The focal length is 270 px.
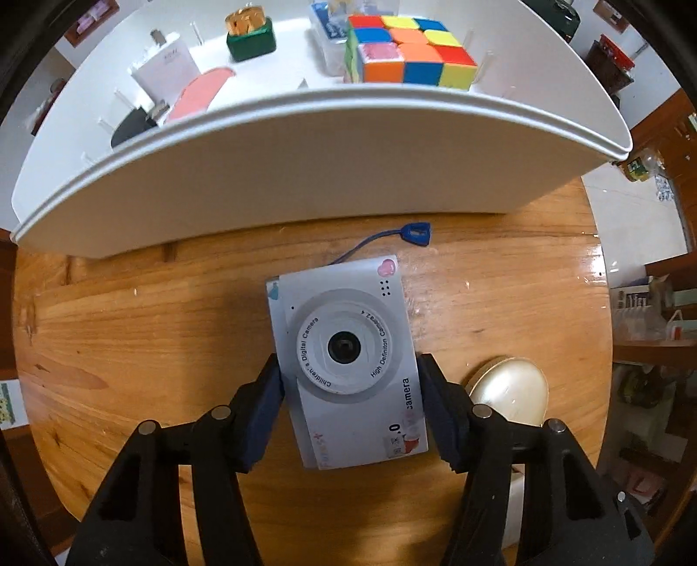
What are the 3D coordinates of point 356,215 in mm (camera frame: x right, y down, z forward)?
(4, -36, 123)

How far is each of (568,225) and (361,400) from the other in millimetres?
165

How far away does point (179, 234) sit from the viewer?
0.116 metres

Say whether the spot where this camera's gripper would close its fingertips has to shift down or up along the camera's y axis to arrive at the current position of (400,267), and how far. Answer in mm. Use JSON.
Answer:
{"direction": "up", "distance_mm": 46}

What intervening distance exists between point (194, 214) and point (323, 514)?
166 mm

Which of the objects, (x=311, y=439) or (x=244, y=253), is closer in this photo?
(x=311, y=439)

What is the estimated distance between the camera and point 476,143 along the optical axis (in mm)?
61

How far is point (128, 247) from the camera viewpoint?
0.118 m

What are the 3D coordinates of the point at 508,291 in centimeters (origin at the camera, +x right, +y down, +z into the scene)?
(8.4, 0.0, 12.3)

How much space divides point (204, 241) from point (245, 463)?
0.112m

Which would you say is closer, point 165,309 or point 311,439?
point 311,439

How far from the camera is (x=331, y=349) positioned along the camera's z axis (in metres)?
0.097

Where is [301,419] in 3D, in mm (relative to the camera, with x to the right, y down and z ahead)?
(-20, 52, 99)

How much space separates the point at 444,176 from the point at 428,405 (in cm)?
8.5

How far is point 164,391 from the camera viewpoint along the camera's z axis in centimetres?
11.9

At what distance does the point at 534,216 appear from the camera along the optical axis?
128 mm

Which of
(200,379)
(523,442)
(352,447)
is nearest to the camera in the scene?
(523,442)

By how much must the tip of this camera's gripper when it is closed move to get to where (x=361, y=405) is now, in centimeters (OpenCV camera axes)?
(0.5, 0.9, -3.3)

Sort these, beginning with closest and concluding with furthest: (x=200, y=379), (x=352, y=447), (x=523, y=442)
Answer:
(x=523, y=442) < (x=352, y=447) < (x=200, y=379)

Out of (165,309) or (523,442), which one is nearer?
(523,442)

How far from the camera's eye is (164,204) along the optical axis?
0.260 ft

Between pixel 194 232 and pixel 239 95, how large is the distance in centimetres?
8.4

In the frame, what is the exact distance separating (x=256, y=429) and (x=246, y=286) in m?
0.073

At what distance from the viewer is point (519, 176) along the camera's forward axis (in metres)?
0.078

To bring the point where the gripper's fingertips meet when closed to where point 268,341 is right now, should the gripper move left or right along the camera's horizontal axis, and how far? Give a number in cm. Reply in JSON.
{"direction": "left", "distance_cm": 3.8}

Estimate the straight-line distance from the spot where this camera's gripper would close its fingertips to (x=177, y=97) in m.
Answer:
0.231

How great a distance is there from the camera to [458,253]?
0.126 meters
